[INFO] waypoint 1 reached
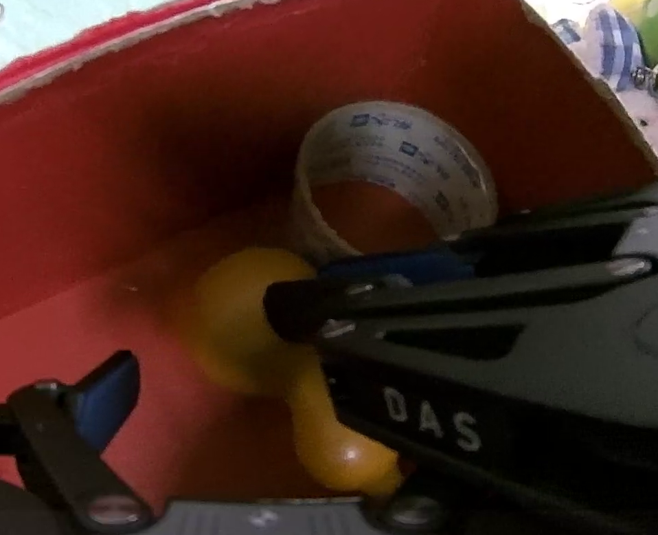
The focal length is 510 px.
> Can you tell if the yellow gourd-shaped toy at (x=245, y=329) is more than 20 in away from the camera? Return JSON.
{"value": false}
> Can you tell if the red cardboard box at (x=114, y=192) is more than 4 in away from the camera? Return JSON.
{"value": true}
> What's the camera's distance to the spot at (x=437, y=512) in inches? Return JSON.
{"value_in": 2.5}
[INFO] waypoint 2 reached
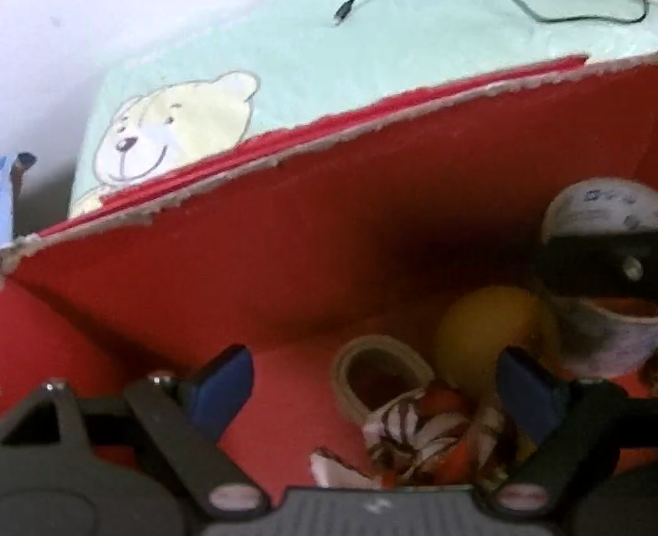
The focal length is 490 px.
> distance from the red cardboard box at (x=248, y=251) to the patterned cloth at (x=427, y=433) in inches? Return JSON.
{"value_in": 3.7}
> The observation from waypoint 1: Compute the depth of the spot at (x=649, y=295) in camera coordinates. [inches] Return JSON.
{"value_in": 2.4}
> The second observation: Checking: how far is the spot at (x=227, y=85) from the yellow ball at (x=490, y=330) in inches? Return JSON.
{"value_in": 12.6}
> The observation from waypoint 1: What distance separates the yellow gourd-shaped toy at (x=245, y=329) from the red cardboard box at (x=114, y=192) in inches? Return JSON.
{"value_in": 2.7}
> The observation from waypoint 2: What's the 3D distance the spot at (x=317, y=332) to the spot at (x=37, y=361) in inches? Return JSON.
{"value_in": 5.5}
